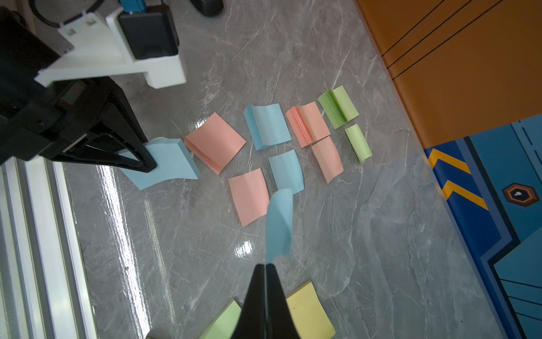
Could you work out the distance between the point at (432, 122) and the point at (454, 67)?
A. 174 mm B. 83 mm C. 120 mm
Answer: C
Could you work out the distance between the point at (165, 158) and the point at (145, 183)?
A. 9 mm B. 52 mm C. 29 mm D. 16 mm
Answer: B
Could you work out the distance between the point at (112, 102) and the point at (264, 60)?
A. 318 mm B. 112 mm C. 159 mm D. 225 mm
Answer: A
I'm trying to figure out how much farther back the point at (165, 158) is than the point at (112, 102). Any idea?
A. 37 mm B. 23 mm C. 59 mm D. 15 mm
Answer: A
